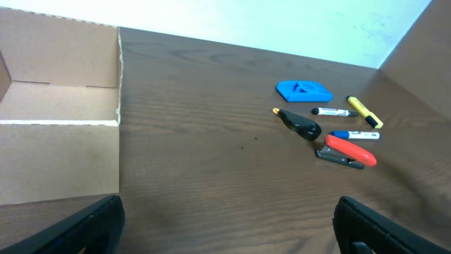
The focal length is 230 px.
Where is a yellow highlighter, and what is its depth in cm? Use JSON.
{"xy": [376, 123], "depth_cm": 53.2}
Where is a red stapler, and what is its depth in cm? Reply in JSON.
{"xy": [339, 151], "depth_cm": 37.8}
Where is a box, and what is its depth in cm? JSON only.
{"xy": [61, 56], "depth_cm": 30.1}
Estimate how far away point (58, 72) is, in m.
0.313
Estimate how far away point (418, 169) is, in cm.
46.2
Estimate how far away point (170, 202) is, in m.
0.251
